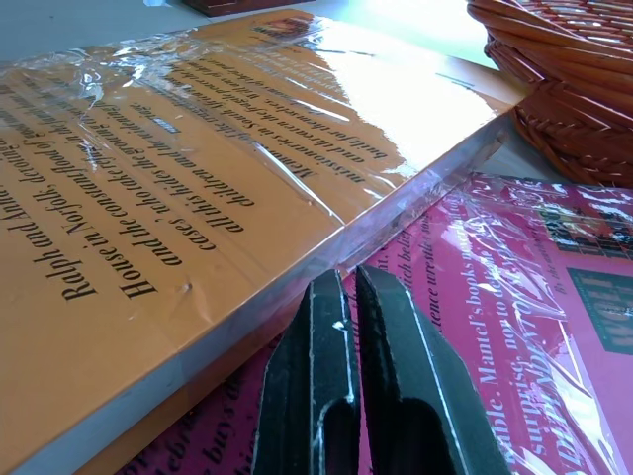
(1) From this vantage point, how far off is the surface at <232, 348>? Roughly is fine. Don't use digits.
Solution: Nine centimetres
(2) How far into the scene is the surface at <542, 71>, counting from the camera? Roughly is fine. Don't use digits.
Solution: Twenty centimetres
(3) Need to know the nearer one: the surface at <397, 50> or the surface at <340, 373>.
Solution: The surface at <340, 373>
